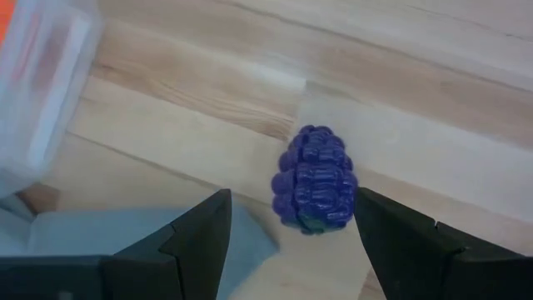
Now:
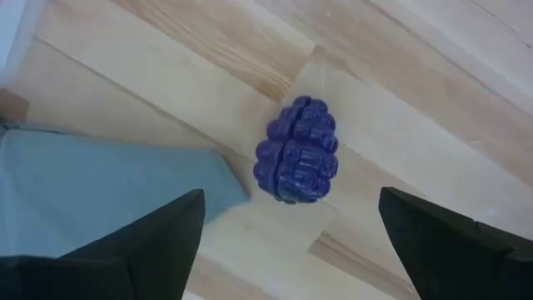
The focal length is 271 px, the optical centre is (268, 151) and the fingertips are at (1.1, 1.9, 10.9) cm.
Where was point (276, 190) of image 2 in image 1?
[299, 217]
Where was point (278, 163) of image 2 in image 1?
[294, 188]
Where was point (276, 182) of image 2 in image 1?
[296, 207]
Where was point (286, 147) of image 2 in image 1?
[298, 170]
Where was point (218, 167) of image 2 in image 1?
[241, 219]
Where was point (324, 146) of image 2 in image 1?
[337, 162]
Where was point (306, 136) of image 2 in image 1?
[315, 156]
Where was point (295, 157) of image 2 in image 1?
[309, 177]
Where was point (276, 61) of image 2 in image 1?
[273, 103]
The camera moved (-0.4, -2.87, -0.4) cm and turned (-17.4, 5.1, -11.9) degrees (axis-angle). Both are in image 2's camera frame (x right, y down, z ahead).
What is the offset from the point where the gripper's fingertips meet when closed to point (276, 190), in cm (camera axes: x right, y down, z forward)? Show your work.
In image 1: (299, 217)
Lens distortion: small
Without the rotation = (299, 217) rotated by (17.4, -5.1, 11.9) degrees = (269, 136)
Disparity in y = 136 - 190 = -54 px
Pixels from centre = 136 - 151 = -15 px
Depth = (focal length * move down - pixels from centre * move ahead) / disparity = (271 * (-2.87) - (-15) * (-0.4)) / (-54) = (-777.77 - 6) / (-54) = -783.77 / (-54) = 14.5 cm
Right of the camera = (x - centre x) * depth / focal length = (276 - 268) * 14.5 / 271 = 0.4 cm
Down from the camera = (y - centre y) * depth / focal length = (190 - 151) * 14.5 / 271 = 2.1 cm
From the fingertips = (right, down, depth) - fingertips = (0.4, 2.1, 14.5) - (1.1, 1.9, 10.9) = (-0.7, 0.2, 3.6) cm
Would closing now pinch that exact spot? no
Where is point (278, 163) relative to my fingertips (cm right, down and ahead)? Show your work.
In image 1: (294, 188)
Lens distortion: small
Without the rotation = (294, 188) rotated by (17.4, -5.1, 11.9) degrees = (270, 108)
Disparity in y = 108 - 163 = -55 px
Pixels from centre = 108 - 151 = -43 px
Depth = (focal length * move down - pixels from centre * move ahead) / disparity = (271 * (-2.87) - (-43) * (-0.4)) / (-55) = (-777.77 - 17.2) / (-55) = -794.97 / (-55) = 14.5 cm
Right of the camera = (x - centre x) * depth / focal length = (278 - 268) * 14.5 / 271 = 0.5 cm
Down from the camera = (y - centre y) * depth / focal length = (163 - 151) * 14.5 / 271 = 0.6 cm
From the fingertips = (right, down, depth) - fingertips = (0.5, 0.6, 14.5) - (1.1, 1.9, 10.9) = (-0.6, -1.3, 3.6) cm
Would closing now pinch that exact spot? no
